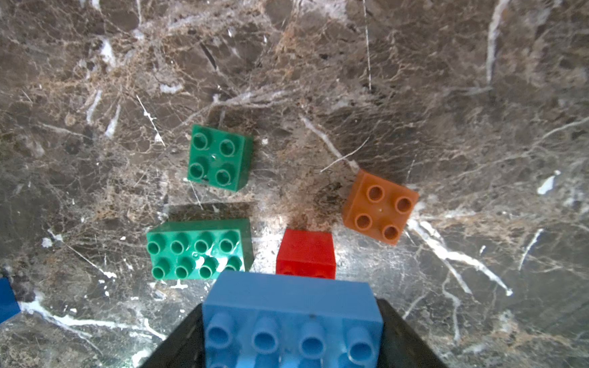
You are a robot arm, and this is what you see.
the depth at pixel <225, 255> (cm)?
~14.4 cm
Which is at a greater distance from the camera, pixel <527, 155> or pixel <60, 348>?
pixel <60, 348>
Less than 40 cm from the camera: is that where pixel <265, 187> is?
yes
Does the camera see pixel <195, 85> from a shorter distance than pixel <327, 275>?
no
